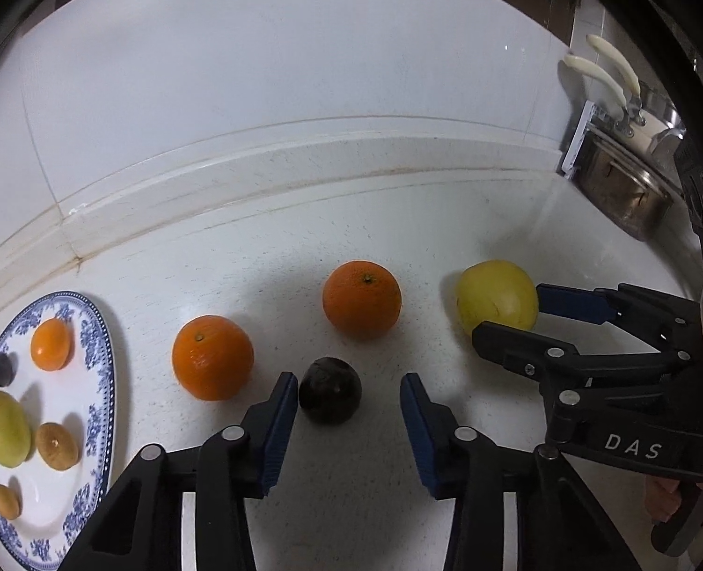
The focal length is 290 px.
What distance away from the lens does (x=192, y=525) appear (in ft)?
0.26

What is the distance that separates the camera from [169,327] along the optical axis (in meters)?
0.15

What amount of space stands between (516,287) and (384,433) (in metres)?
0.10

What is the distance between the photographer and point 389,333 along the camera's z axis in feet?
0.52

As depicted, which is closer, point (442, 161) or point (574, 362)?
point (574, 362)

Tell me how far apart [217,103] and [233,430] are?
234mm

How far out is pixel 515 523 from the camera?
0.09 meters

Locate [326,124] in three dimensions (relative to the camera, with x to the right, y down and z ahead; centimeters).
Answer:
(-2.2, -15.2, 23.9)

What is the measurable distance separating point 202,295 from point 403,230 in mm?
157

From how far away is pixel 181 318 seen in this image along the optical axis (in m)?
0.16

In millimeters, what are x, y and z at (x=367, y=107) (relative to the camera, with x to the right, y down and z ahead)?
(16, -174, 243)

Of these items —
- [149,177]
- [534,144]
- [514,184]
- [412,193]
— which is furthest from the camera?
[534,144]

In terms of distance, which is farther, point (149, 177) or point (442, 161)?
point (442, 161)

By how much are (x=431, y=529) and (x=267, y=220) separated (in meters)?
0.23

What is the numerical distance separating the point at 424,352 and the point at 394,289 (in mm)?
40

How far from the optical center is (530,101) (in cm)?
29.6

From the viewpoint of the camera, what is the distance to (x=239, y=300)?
6.62 inches

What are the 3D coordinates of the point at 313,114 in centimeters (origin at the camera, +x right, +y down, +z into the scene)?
(-3.4, -15.7, 22.8)

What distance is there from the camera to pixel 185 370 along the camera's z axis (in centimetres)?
10.5

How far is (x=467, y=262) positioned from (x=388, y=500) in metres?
0.17

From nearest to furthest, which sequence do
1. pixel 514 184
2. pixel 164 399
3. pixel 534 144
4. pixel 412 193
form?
pixel 164 399 < pixel 412 193 < pixel 514 184 < pixel 534 144

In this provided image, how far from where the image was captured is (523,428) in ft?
0.40
